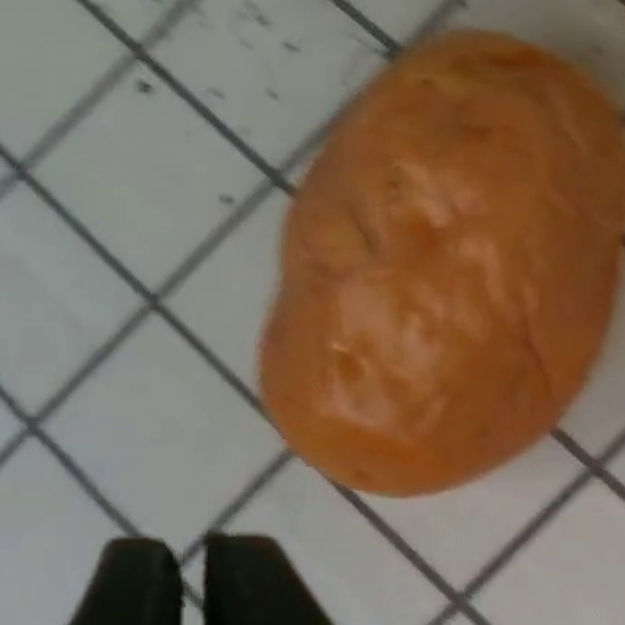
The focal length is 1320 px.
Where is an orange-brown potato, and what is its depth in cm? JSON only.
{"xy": [450, 262], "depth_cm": 23.6}
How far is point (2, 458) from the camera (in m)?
0.308
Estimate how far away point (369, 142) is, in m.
0.249
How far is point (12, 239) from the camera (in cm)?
31.7
